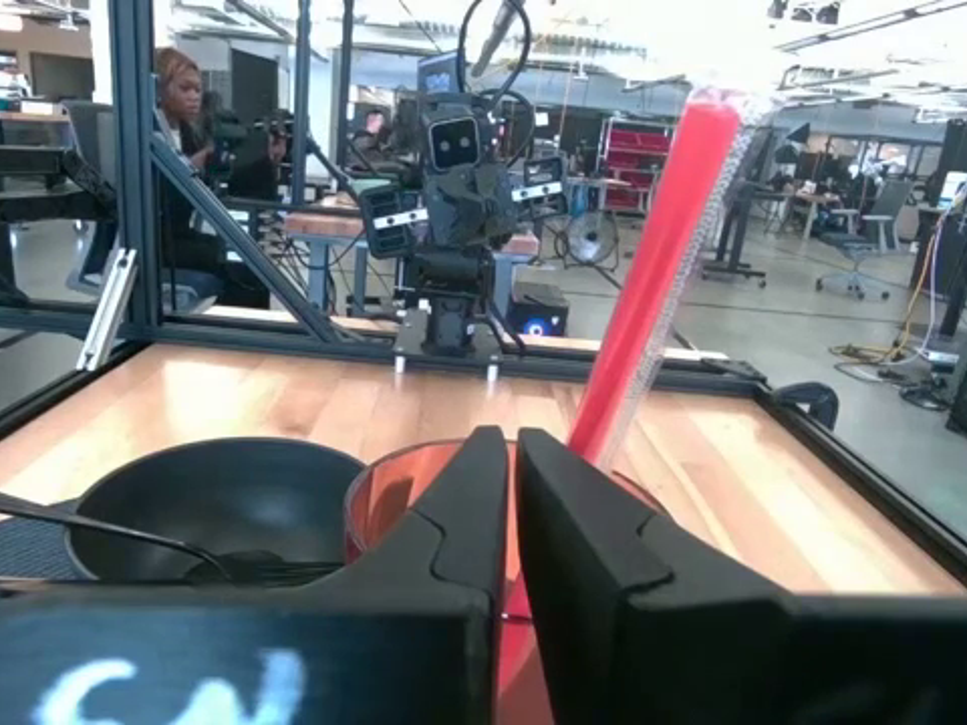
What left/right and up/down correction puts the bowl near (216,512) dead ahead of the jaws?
13.7cm left, 15.5cm down.
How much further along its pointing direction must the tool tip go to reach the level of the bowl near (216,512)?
21.5cm.
